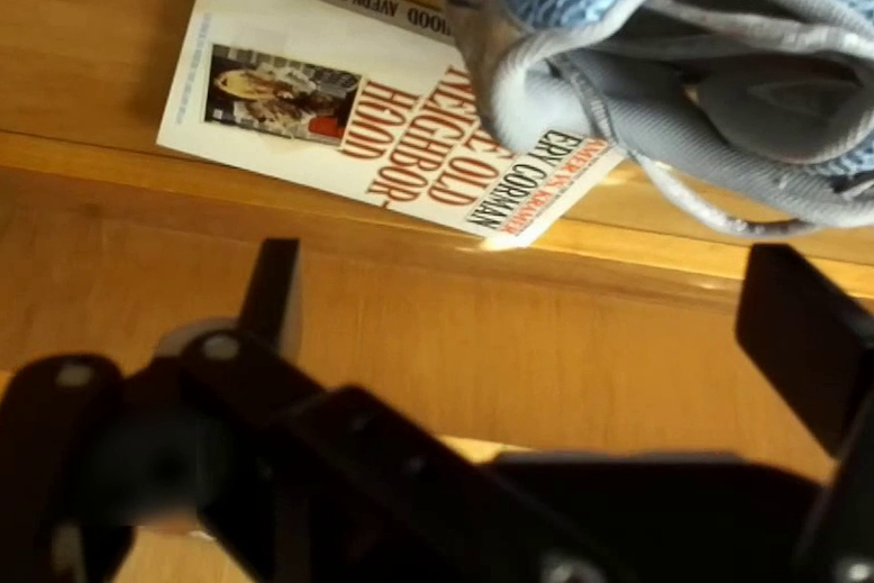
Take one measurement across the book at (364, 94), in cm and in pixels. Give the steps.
True size ≈ 17.7 cm
Opposite edges: (184, 39), (609, 169)
Size in pixels = sqrt((609 - 184)^2 + (169 - 39)^2) = 444 px
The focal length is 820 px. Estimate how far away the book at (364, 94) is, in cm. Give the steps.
Depth = focal length * true size / size in pixels = 820 * 17.7 / 444 = 32.7 cm
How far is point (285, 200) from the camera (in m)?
0.392
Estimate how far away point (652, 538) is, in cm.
8.4
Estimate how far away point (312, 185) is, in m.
0.370
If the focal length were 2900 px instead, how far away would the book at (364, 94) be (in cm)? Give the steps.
Depth = focal length * true size / size in pixels = 2900 * 17.7 / 444 = 115.6 cm
